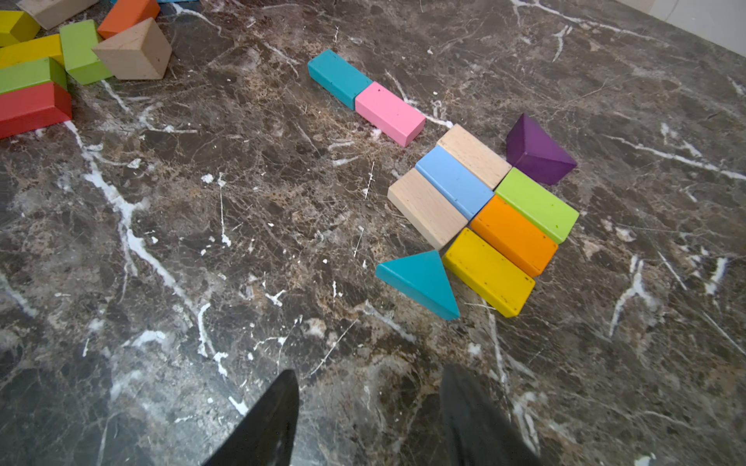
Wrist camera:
need width of the yellow block at (472, 259)
1. 3.2 cm
2. 6.5 cm
Answer: 1. 3.2 cm
How wide is the orange block at (501, 225), so I know how far to open the claw?
1. 1.7 cm
2. 3.2 cm
Answer: 2. 3.2 cm
So how far is the orange block at (501, 225) from the yellow block at (472, 259)?
1. 7.2 cm
2. 3.6 cm
3. 1.8 cm
Answer: 2. 3.6 cm
Give the depth of the orange block at (501, 225) relative to the camera.
1. 19.7 cm
2. 41.0 cm
Answer: 1. 19.7 cm
